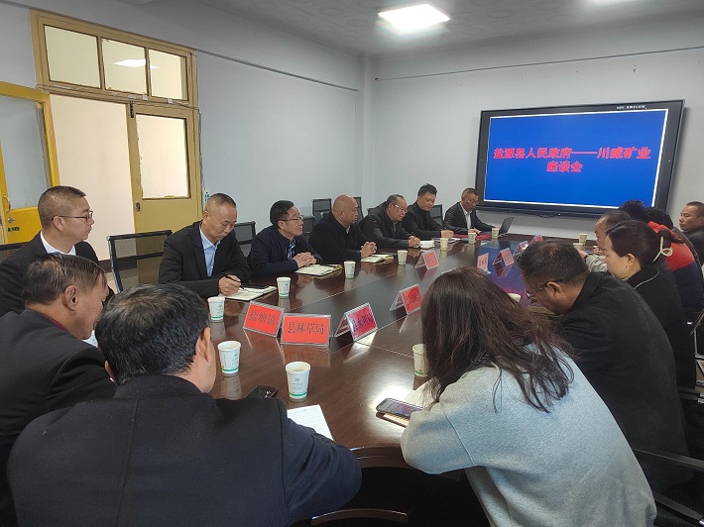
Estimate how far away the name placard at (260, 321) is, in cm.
205.5
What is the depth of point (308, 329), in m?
1.885
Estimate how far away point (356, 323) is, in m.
1.993
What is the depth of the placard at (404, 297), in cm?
242.4
